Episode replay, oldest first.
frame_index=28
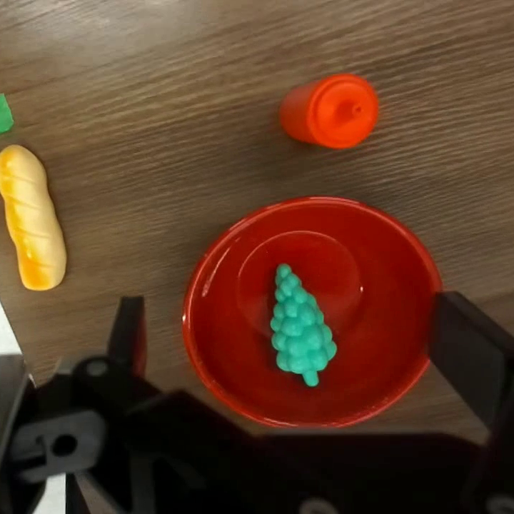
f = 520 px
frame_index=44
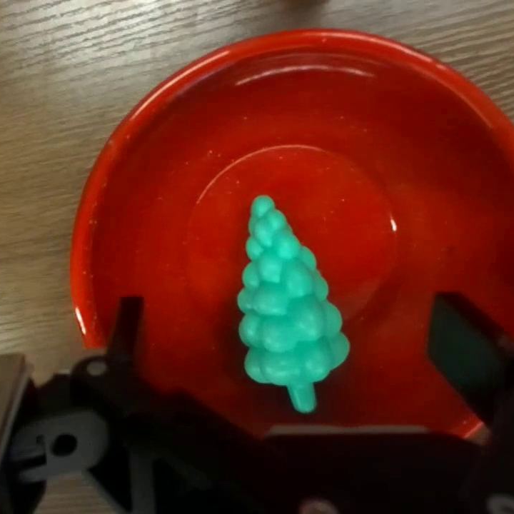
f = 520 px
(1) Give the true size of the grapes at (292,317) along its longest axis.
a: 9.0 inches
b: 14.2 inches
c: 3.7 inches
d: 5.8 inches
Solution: c
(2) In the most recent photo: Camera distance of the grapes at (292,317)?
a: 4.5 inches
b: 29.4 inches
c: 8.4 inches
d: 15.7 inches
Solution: c
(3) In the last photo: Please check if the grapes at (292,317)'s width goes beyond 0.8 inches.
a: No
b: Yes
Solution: b
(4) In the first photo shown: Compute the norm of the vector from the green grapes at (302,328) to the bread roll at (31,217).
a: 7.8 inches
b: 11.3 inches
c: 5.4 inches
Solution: a
